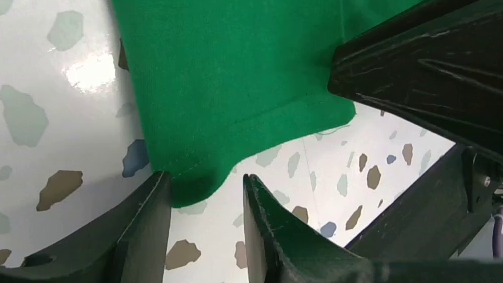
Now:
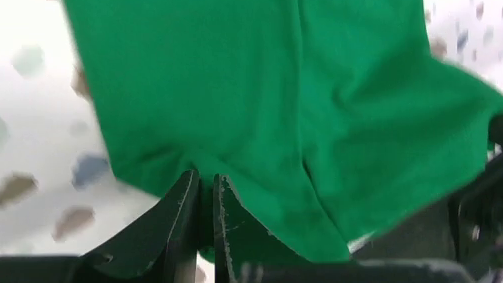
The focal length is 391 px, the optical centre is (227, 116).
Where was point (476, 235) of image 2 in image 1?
[487, 181]
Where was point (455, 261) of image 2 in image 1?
[467, 208]
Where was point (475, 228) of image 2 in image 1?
[485, 176]
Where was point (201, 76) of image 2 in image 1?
[249, 39]
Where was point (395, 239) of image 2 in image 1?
[419, 194]
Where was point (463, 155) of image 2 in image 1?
out of view
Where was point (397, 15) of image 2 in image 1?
out of view
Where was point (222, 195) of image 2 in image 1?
on the gripper
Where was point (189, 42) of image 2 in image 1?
[237, 1]
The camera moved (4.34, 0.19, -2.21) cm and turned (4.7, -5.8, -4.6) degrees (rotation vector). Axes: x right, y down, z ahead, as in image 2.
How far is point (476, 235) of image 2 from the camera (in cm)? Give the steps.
Match in image 1: (487, 181)
Lens distortion: small
Corrected for the turn = (487, 181) rotated by (-4.7, 5.8, 4.6) degrees = (546, 246)
Parallax in x = 546 - 476 = 70 px
Pixels from centre = 546 - 227 = 319 px
Depth = (focal length * move right - pixels from centre * move ahead) / parallax = (391 * 4.34 - 319 * (-2.21)) / 70 = (1696.94 - (-704.99)) / 70 = 2401.93 / 70 = 34.3 cm
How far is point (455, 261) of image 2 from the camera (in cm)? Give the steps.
Match in image 1: (467, 208)
Lens distortion: small
Corrected for the turn = (467, 208) rotated by (-4.7, 5.8, 4.6) degrees = (522, 273)
Parallax in x = 522 - 455 = 67 px
Pixels from centre = 522 - 227 = 295 px
Depth = (focal length * move right - pixels from centre * move ahead) / parallax = (391 * 4.34 - 295 * (-2.21)) / 67 = (1696.94 - (-651.95)) / 67 = 2348.89 / 67 = 35.1 cm
